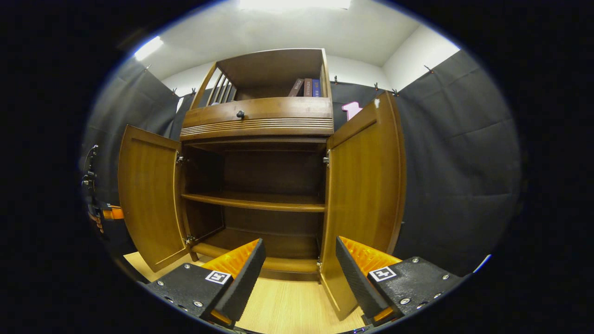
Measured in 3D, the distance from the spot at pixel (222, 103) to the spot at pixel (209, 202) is 355mm.
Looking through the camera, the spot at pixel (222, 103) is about 372mm away.
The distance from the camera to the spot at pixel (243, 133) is 367mm.
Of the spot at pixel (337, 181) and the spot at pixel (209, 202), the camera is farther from the spot at pixel (209, 202).
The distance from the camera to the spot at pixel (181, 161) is 392mm.
